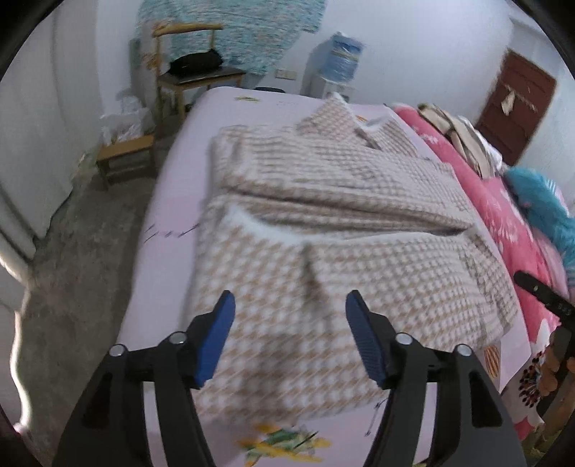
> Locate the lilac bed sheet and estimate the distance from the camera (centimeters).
(173, 201), 23 centimetres
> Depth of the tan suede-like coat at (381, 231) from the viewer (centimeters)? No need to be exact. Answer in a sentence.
This image doesn't seem to have a tan suede-like coat in it.
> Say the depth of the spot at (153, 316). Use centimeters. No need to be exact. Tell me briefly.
About 16 centimetres.
